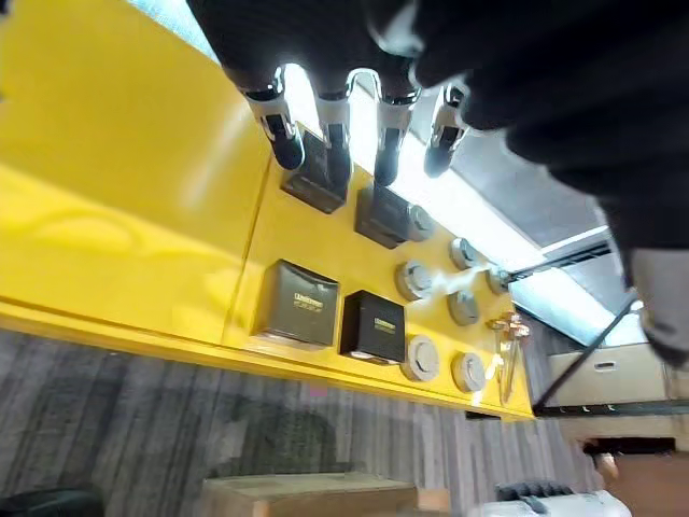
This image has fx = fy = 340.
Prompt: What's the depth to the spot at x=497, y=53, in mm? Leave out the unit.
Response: 73

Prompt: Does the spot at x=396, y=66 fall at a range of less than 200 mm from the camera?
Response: Yes.

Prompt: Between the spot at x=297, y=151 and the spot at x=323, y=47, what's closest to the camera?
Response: spot at x=323, y=47

